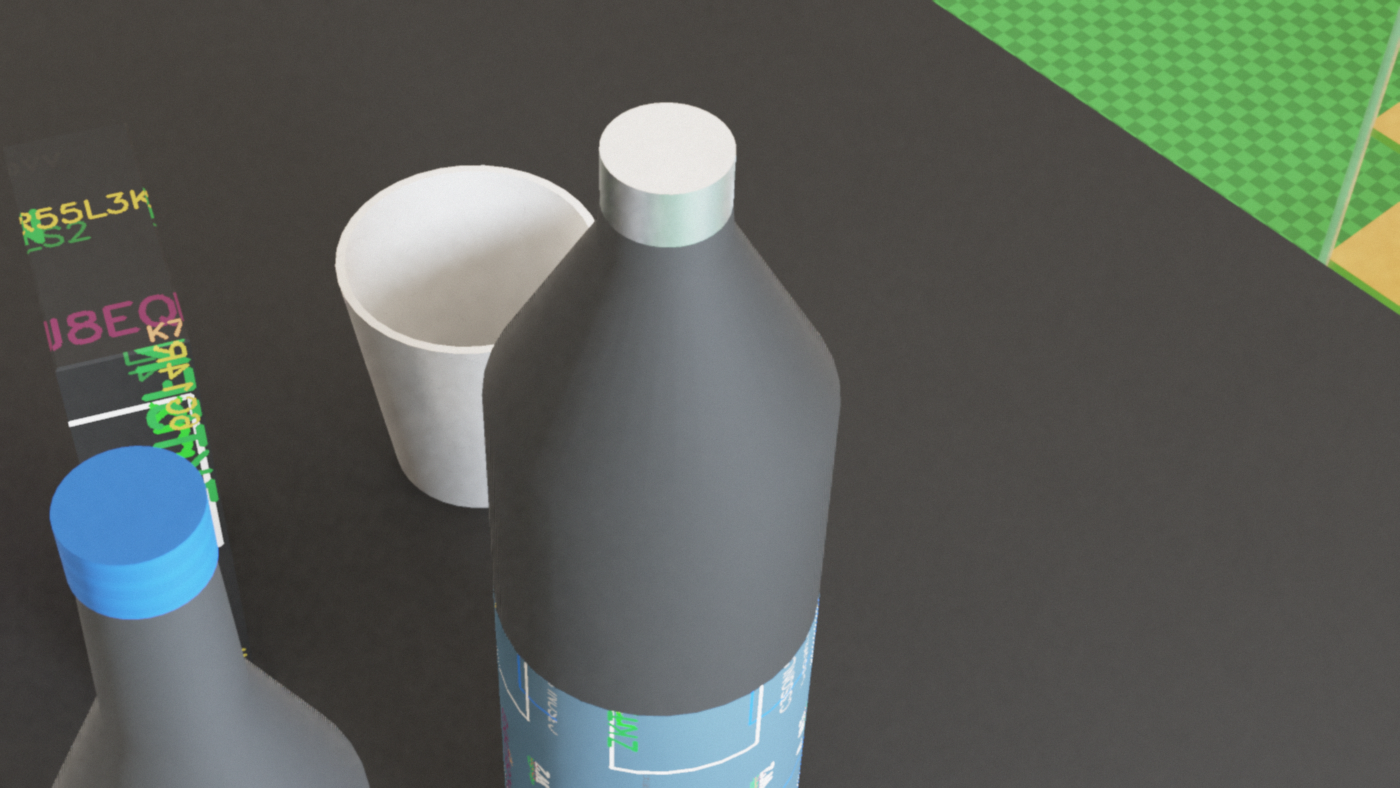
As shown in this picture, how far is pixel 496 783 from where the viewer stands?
0.756 metres

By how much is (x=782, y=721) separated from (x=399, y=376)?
219mm

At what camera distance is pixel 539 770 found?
632 millimetres

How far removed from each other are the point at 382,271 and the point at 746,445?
315 millimetres

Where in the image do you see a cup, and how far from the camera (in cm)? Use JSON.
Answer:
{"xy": [447, 292], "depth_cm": 84.3}

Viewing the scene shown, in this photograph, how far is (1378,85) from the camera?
5.636 ft

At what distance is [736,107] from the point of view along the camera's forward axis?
987 millimetres

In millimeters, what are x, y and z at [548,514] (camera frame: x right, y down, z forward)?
(-36, 29, 543)

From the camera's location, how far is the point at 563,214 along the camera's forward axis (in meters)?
0.808

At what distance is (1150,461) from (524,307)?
0.371 metres

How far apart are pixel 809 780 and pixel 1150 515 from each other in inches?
6.84

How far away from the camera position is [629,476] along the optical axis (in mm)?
529

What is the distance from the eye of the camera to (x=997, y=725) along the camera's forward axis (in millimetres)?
777

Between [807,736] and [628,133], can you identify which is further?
[807,736]

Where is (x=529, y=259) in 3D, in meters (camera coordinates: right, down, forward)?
(-0.062, -0.049, 0.832)

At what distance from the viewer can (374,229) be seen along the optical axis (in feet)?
2.637

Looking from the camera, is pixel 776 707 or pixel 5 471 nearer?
pixel 776 707

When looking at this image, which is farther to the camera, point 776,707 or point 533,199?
point 533,199
